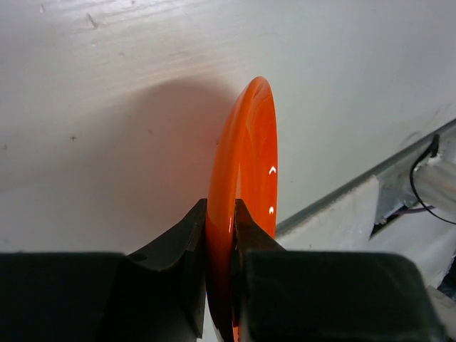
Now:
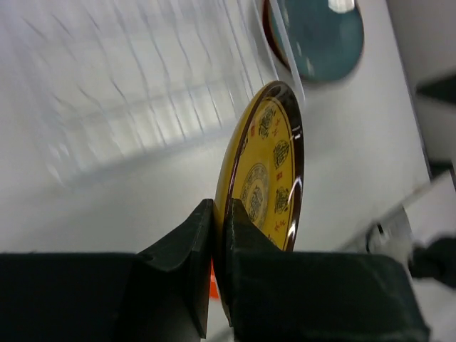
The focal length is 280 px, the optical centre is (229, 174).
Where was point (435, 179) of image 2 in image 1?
out of view
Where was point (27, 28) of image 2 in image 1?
out of view
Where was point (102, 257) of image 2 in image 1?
on the gripper
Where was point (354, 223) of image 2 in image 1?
[402, 149]
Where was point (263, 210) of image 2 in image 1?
moved
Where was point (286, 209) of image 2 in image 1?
moved
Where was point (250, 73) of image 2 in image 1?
out of view
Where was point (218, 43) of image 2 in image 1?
out of view
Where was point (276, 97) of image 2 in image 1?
moved
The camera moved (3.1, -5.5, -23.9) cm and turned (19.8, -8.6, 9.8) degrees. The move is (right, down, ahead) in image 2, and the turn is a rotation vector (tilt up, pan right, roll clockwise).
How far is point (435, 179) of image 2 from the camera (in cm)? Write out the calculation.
In image 1: out of view, so can't triangulate
Depth by eye ≈ 69.8 cm
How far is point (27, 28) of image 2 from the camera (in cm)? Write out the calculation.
In image 1: out of view, so can't triangulate
Depth by eye ≈ 31.6 cm
